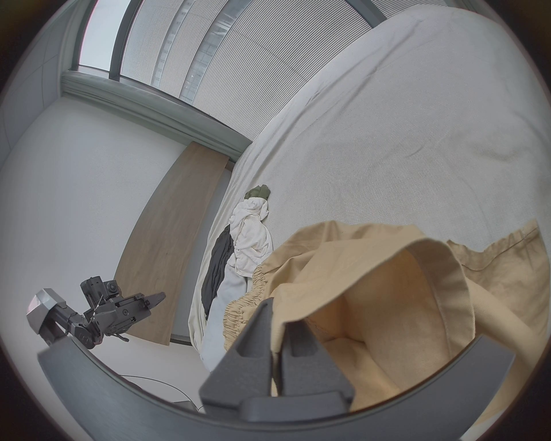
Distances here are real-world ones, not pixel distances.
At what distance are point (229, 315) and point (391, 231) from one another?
20.8cm

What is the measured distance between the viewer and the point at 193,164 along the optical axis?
1.087 m

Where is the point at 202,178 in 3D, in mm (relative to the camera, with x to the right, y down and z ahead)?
(-578, -344, 1092)

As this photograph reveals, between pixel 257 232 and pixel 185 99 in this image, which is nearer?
pixel 257 232

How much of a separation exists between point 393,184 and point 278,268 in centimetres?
21.6

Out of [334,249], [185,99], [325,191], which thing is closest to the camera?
[334,249]

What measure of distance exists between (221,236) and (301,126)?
497 mm

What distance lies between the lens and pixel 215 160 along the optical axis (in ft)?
4.005

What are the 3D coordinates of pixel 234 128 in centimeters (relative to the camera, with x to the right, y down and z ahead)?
(-36.0, -81.9, 115.6)

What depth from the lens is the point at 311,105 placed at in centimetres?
46.8

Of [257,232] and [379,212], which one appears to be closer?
[379,212]

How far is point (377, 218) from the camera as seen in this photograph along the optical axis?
165 millimetres

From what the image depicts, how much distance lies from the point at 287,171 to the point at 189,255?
0.786 metres

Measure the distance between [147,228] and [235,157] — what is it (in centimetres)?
95.7

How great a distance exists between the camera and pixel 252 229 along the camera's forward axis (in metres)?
0.388

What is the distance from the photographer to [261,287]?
0.240 meters

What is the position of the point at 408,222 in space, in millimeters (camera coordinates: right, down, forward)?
(148, 1, 131)

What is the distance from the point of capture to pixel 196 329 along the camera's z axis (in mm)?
567

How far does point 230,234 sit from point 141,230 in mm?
705

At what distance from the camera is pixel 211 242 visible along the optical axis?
0.824 m

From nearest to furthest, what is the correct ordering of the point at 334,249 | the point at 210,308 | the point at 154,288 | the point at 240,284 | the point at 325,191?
the point at 334,249 → the point at 325,191 → the point at 240,284 → the point at 210,308 → the point at 154,288

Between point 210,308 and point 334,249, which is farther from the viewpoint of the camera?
point 210,308

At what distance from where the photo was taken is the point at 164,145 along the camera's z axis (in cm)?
105.1
